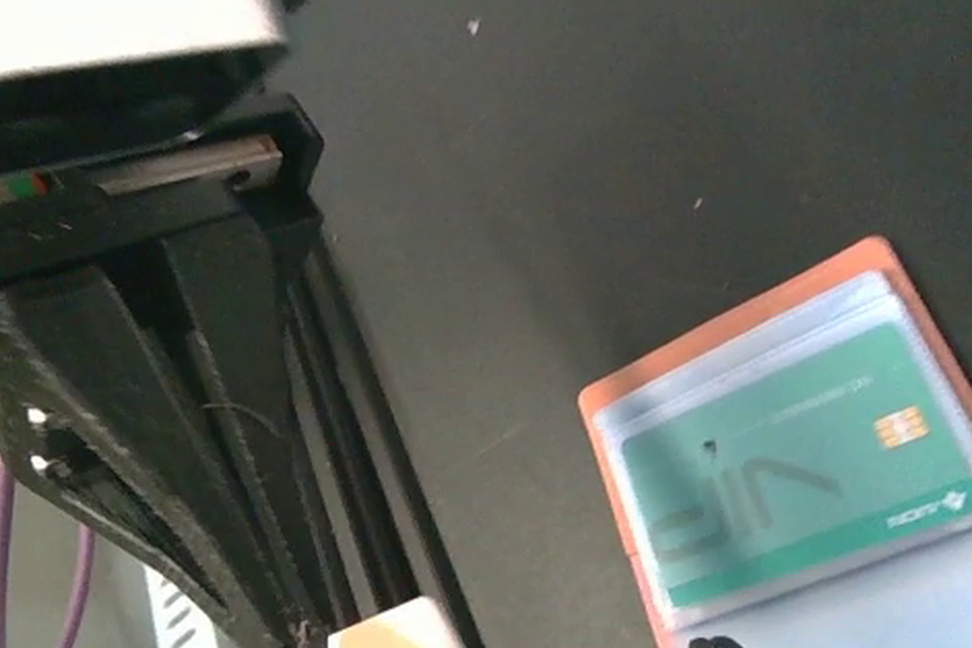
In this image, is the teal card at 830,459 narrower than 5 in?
Yes.

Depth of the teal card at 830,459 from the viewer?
21.4 cm.

